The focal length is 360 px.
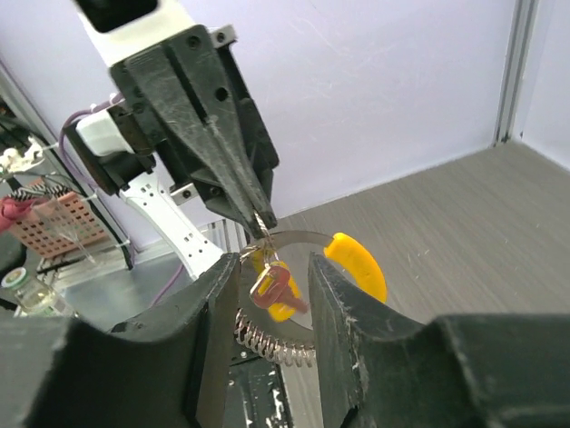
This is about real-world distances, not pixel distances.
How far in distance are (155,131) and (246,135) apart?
0.182 ft

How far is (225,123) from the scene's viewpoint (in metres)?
0.19

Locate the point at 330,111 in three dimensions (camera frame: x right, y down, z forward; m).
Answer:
(0.104, -0.233, 0.814)

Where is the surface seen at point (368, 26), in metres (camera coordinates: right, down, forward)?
(0.168, -0.377, 0.722)

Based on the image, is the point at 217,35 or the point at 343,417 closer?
the point at 343,417

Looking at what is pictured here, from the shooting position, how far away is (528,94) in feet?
2.75

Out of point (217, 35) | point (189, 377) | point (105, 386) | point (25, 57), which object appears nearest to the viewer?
point (105, 386)

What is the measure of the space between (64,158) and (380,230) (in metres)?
0.66

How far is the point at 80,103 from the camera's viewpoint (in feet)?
2.20

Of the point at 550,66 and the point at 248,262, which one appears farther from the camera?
the point at 550,66

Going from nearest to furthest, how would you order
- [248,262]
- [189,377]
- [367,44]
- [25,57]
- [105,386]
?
[105,386], [189,377], [248,262], [25,57], [367,44]

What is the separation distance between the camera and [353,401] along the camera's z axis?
6.6 centimetres

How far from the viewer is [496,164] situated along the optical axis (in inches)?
33.20

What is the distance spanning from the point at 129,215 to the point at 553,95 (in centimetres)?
99.1

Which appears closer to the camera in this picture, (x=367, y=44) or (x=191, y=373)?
(x=191, y=373)

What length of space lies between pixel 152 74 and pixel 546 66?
89.2 centimetres

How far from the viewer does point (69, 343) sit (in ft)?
0.11

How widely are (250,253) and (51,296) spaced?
715 mm

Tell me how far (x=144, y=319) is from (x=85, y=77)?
0.72m

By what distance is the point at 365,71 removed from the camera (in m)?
0.78

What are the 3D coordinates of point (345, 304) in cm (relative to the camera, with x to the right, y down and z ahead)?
(1.5, 2.3, 9.0)

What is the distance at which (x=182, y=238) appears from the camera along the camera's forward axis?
0.56 metres

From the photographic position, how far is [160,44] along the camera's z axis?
0.20 metres
